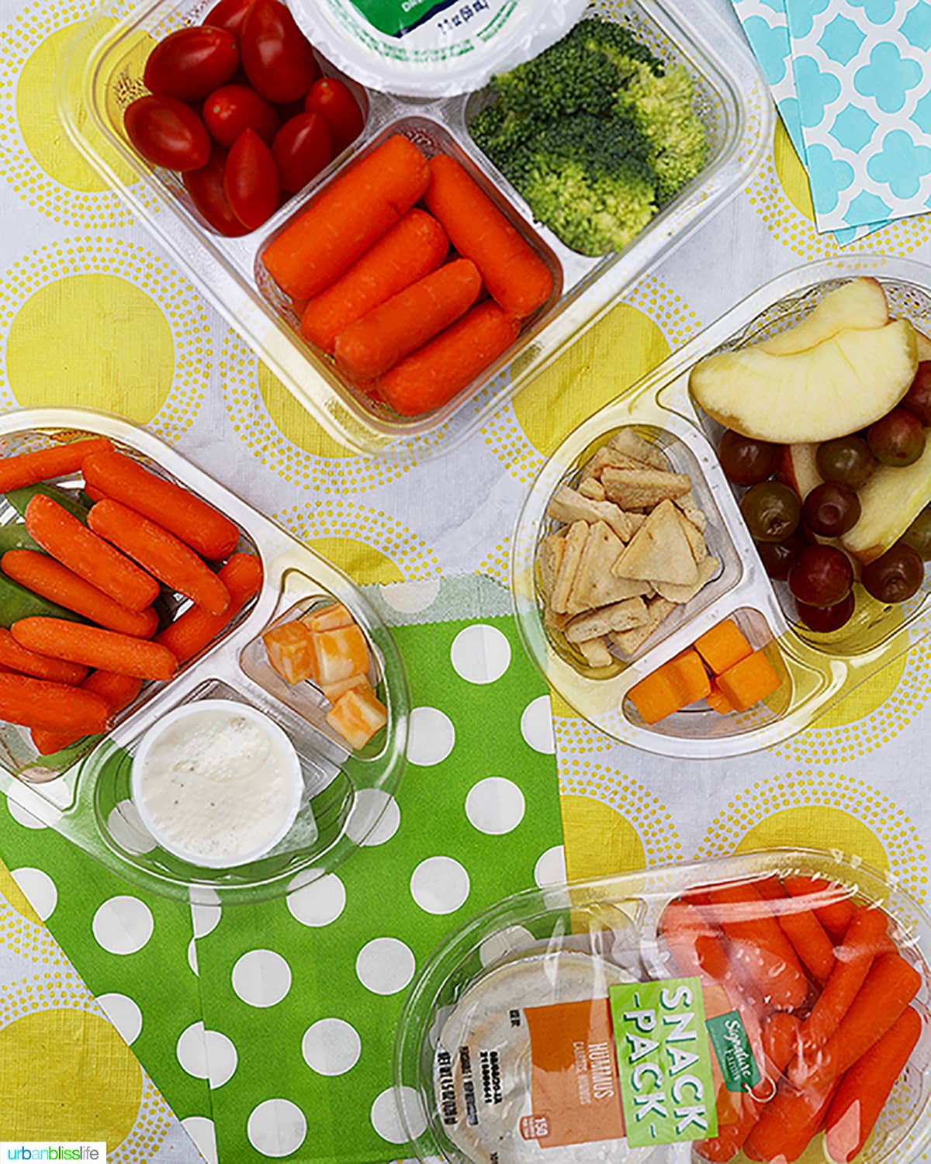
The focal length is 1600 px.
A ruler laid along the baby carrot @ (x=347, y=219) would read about 6.3 centimetres.
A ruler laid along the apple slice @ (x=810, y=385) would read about 7.0 centimetres.
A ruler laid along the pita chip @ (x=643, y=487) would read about 2.9 centimetres.
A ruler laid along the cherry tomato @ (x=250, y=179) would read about 3.1 centimetres.
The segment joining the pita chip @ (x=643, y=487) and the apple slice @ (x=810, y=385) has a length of 6.3 centimetres.
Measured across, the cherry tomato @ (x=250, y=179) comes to 1.7 centimetres.
